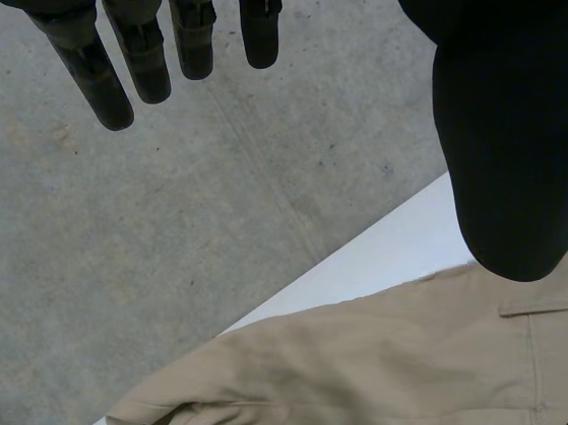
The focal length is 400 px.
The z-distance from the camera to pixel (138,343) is 0.64 m.
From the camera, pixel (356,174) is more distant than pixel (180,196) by 0.10 m.
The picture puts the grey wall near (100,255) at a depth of 0.62 m.
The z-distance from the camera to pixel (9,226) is 0.58 m.
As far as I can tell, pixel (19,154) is 0.58 m from the camera.
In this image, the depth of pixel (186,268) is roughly 0.66 m.
